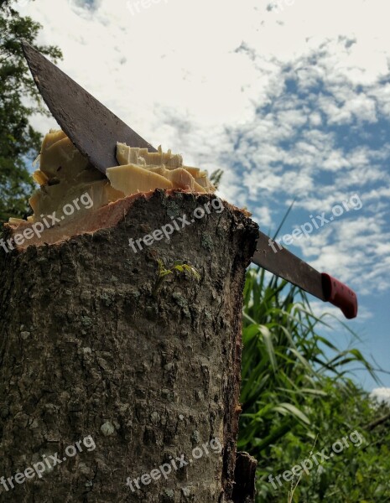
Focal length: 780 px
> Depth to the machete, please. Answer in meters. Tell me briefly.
0.831 m.
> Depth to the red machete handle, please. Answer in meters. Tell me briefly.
1.339 m.
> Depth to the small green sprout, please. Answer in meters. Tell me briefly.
0.777 m.
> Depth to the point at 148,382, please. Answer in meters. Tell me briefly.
0.758 m.
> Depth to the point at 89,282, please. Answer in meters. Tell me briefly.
0.767 m.
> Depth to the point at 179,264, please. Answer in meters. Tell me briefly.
0.788 m.
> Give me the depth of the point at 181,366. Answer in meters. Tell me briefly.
About 0.773 m from the camera.
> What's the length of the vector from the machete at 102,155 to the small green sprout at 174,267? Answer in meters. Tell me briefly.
About 0.152 m apart.
